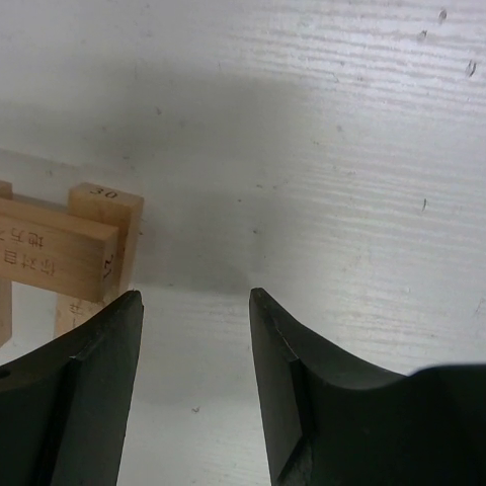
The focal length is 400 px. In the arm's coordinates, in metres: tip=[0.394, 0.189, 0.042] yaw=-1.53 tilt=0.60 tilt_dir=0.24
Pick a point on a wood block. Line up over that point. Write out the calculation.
Wood block: pixel (15, 240)
Going straight down, the gripper lands at: (201, 283)
Offset right in the image ~ -0.058 m
Offset up in the image ~ 0.025 m
Image right, in the arm's axes = (cos(yaw), sin(yaw)) = (cos(-1.53), sin(-1.53)) = (0.041, -0.999)
Image up, in the arm's axes = (-sin(yaw), cos(yaw)) = (0.999, 0.041)
Move = offset right * image right + offset up * image up = -0.058 * (0.041, -0.999) + 0.025 * (0.999, 0.041) = (0.023, 0.059) m
Target = tip + move = (0.394, 0.189) + (0.023, 0.059) = (0.417, 0.248) m
Length of the move = sqrt(0.023**2 + 0.059**2) = 0.063 m
Lined up already (within 0.02 m)? 0.063 >= 0.02, so no
